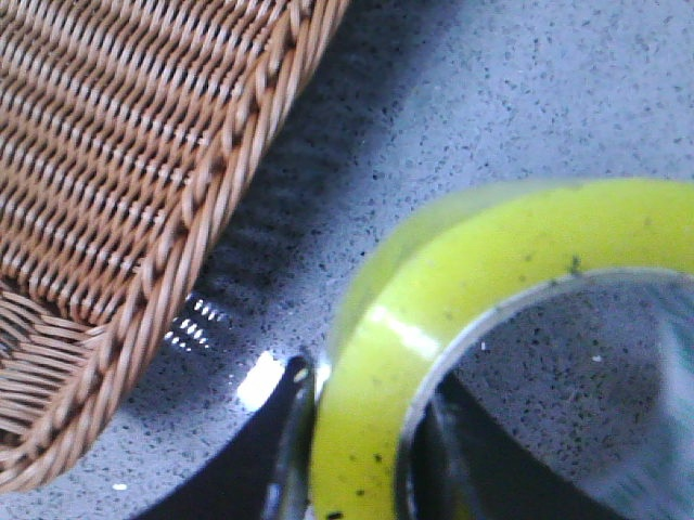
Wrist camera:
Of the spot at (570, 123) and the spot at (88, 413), the spot at (570, 123) is lower.
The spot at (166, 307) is 63 mm above the countertop.
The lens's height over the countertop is 217 mm.
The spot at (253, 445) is 126 mm above the countertop.
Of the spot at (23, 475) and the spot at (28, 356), the spot at (23, 475) is higher.
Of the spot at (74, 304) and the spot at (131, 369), the spot at (74, 304) is lower.
